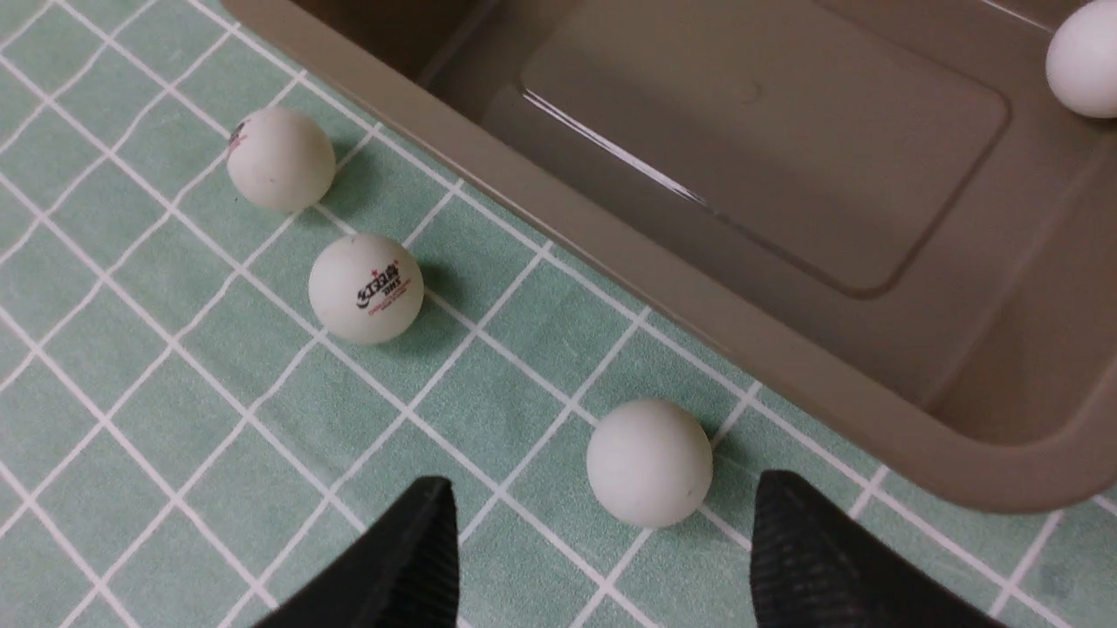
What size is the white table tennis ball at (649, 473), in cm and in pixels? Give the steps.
Actual span: about 3.9 cm
Edge pixels: (649, 399), (649, 527)
Span in pixels = 527 - 399 = 128 px
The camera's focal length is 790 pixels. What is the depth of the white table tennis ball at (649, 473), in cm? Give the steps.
Depth = focal length * actual span / span in pixels = 790 * 3.9 / 128 = 24.1 cm
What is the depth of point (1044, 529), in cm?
24.6
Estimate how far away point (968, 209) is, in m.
0.280
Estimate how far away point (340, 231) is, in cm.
32.3
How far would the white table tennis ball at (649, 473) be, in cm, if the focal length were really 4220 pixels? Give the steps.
Depth = focal length * actual span / span in pixels = 4220 * 3.9 / 128 = 128.6 cm
